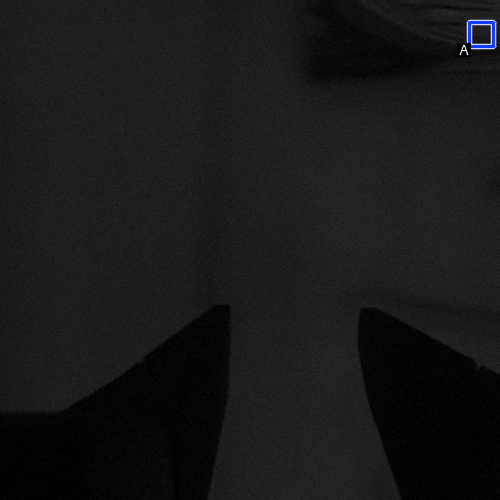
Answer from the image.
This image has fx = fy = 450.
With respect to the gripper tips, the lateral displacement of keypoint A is 6 centimeters right.
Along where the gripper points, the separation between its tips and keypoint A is 6 centimeters.
